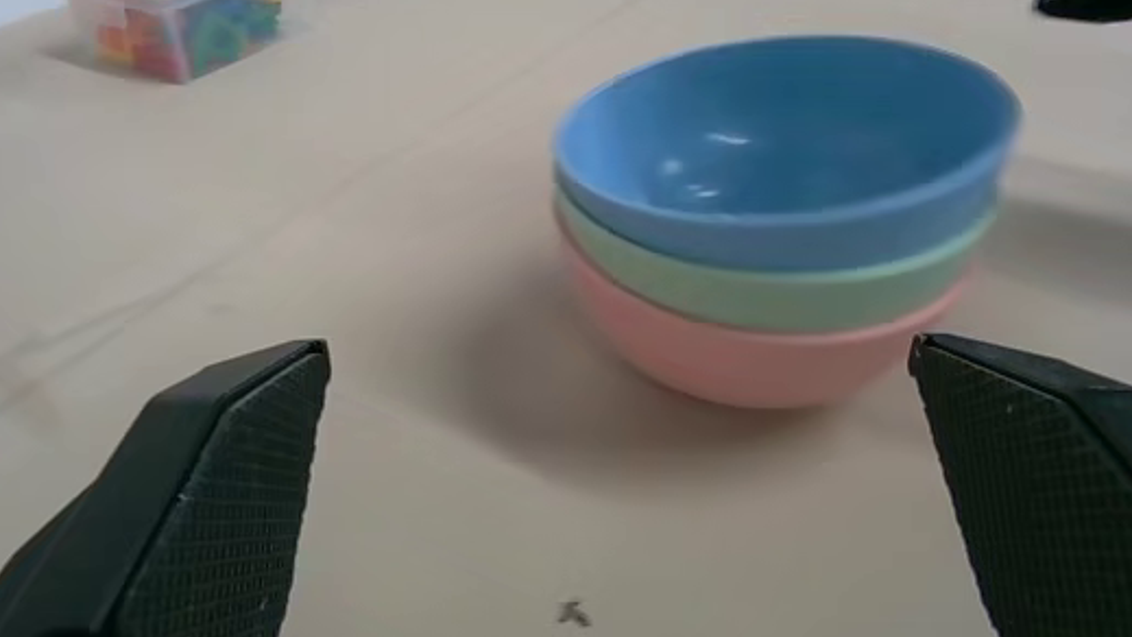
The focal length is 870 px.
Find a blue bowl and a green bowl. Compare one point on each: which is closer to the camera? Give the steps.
Blue bowl: at (670, 179), depth ≈ 32.6 cm
Green bowl: at (836, 299), depth ≈ 22.9 cm
Compare the depths: 22.9 < 32.6
Closer to the camera: green bowl
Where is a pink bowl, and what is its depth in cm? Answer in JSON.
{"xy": [714, 363], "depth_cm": 25.1}
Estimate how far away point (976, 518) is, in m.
0.089
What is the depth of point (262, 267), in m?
0.369
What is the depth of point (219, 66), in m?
0.563
